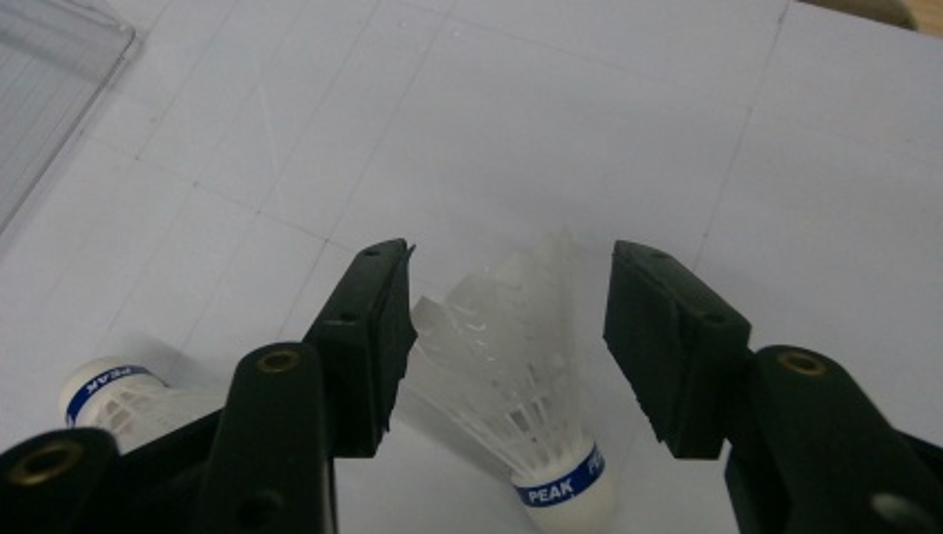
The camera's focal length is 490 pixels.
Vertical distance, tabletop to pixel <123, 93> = 0.000 metres
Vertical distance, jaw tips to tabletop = 0.050 metres
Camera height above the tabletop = 0.161 metres
